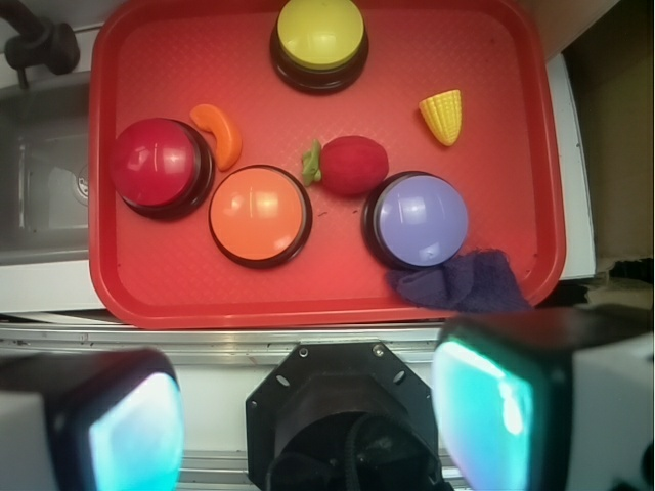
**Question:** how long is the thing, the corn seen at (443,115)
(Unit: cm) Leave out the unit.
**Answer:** 4.2

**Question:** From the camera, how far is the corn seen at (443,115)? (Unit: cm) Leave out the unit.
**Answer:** 27.7

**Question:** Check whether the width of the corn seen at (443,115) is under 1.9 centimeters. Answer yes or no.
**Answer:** No.

